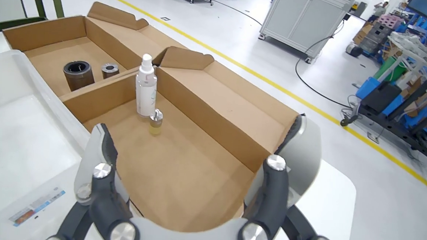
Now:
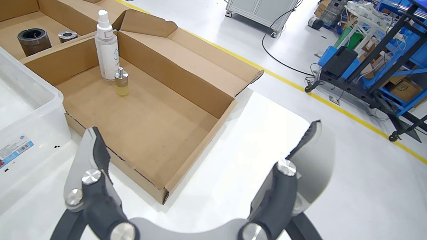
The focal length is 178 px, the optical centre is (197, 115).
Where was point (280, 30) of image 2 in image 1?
[316, 55]
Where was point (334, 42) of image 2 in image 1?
[374, 73]
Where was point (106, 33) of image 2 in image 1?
[148, 76]
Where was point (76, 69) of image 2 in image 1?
[114, 103]
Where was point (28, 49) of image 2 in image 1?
[72, 81]
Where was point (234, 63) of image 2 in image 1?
[270, 103]
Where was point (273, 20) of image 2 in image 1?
[309, 45]
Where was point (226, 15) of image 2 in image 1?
[259, 37]
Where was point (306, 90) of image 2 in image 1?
[342, 124]
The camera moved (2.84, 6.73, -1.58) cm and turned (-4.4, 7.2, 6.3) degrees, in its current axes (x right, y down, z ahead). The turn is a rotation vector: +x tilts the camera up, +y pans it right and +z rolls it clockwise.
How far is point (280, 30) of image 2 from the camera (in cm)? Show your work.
Match in image 1: (316, 55)
Lens distortion: too large to triangulate
Depth by eye ≈ 267.5 cm
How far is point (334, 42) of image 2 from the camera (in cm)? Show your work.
Match in image 1: (374, 73)
Lens distortion: too large to triangulate
Depth by eye ≈ 342.9 cm
